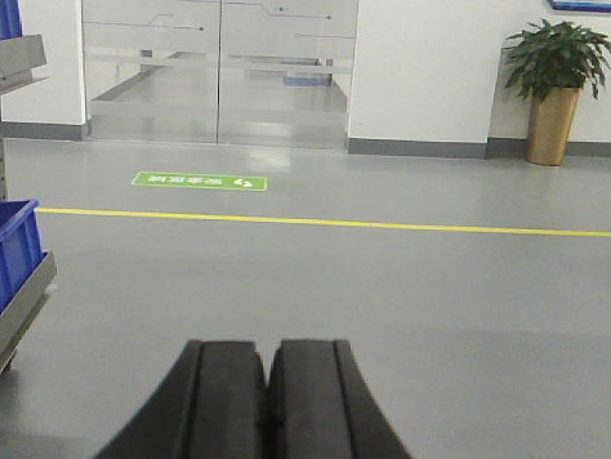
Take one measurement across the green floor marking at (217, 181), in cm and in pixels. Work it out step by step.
True size ≈ 74.1 cm
Opposite edges: (136, 177), (267, 184)
Apparent size = √((267 − 136)² + (184 − 177)²) = 131 px
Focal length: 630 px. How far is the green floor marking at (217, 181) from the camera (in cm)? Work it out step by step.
Depth = focal length × true size / apparent size = 630 × 74.1 / 131 = 356.4 cm
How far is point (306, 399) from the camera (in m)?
0.103
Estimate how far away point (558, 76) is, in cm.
402.9
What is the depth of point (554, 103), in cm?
412.6
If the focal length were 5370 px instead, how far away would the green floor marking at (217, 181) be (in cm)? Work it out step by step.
Depth = focal length × true size / apparent size = 5370 × 74.1 / 131 = 3037.5 cm
